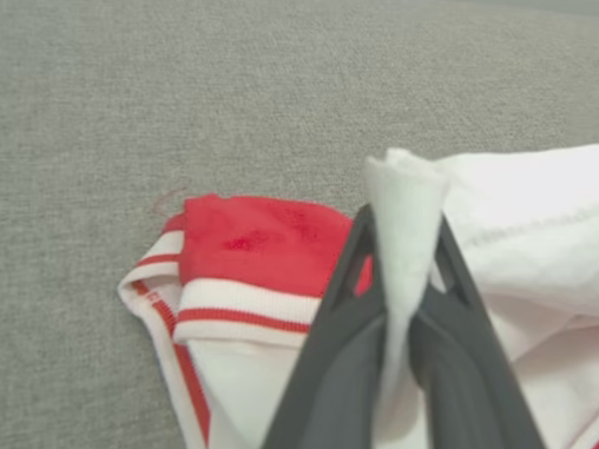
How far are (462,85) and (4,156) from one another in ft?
0.69

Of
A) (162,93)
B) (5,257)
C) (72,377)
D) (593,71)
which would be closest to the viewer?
(72,377)

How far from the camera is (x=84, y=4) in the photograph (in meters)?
0.30

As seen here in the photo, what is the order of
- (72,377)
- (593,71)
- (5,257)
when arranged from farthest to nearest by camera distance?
1. (593,71)
2. (5,257)
3. (72,377)

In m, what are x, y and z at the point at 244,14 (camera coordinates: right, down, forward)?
(-0.029, -0.114, 0.317)

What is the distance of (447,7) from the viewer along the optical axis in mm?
377

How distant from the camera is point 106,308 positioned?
0.614 feet

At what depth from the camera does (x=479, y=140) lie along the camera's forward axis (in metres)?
0.27

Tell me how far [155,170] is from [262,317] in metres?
0.09

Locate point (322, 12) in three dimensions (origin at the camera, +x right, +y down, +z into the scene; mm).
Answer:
(13, -124, 333)

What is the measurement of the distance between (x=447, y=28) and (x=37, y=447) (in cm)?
30.4

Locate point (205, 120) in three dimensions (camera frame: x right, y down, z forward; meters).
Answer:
(-0.038, -0.043, 0.249)

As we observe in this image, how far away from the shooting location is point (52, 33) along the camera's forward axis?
28.0 centimetres

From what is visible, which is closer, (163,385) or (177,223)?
(163,385)

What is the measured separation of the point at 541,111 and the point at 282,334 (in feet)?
0.68

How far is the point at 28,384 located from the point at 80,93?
0.414 ft

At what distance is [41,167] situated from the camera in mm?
221

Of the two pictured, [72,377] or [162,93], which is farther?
[162,93]

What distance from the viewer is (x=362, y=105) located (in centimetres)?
27.0

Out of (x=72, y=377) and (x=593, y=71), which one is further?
(x=593, y=71)

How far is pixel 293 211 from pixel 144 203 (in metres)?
0.06

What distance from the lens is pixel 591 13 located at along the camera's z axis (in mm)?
753

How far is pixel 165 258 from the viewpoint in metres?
0.19
